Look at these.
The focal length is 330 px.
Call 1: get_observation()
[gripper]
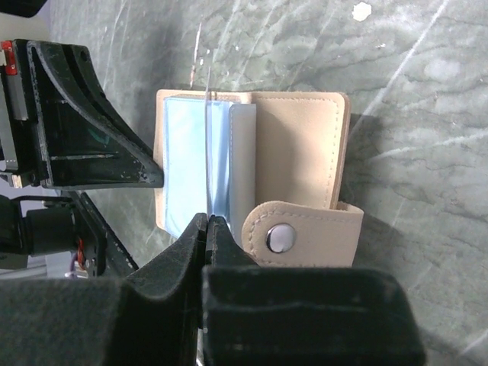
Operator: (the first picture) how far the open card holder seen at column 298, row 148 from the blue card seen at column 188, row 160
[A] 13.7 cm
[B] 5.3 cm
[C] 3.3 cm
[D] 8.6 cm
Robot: D
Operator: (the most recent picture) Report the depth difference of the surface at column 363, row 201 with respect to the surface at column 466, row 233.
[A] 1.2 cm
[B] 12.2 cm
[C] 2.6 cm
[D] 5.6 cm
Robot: C
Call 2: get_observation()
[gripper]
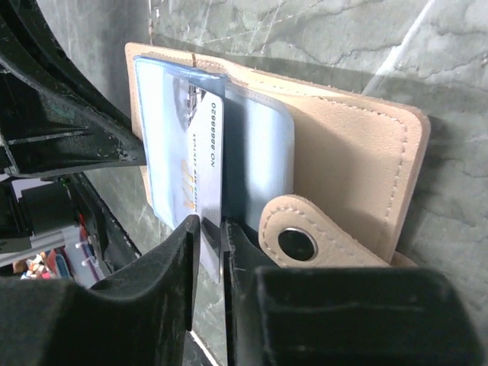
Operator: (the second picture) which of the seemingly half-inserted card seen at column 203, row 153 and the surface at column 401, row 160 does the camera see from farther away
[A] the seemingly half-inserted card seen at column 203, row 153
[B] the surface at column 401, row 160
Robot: A
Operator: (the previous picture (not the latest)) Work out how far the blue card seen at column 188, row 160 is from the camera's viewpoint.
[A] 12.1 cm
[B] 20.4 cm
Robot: B
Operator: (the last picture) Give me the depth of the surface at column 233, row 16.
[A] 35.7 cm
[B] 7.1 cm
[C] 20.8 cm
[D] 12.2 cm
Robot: D
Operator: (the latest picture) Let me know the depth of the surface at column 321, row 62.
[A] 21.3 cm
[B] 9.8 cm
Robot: B
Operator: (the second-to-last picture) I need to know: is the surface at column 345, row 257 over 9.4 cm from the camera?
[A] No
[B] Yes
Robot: B
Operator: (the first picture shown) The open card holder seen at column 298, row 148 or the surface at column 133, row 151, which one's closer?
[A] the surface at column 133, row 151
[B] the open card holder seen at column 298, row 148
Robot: B
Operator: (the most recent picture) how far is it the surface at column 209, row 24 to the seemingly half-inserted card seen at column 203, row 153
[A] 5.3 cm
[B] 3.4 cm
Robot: A
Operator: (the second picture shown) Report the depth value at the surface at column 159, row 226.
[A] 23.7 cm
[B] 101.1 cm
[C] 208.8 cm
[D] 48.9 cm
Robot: A
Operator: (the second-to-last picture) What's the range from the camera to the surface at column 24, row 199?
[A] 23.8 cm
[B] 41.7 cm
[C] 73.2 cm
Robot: B
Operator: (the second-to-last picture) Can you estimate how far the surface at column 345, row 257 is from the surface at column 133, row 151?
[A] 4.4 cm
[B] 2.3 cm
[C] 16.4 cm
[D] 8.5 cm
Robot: C
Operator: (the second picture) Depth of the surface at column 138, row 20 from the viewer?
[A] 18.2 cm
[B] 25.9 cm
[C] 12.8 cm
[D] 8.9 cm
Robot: A
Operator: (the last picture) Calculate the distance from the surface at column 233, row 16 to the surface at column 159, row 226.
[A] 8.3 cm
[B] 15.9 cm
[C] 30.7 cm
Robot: B
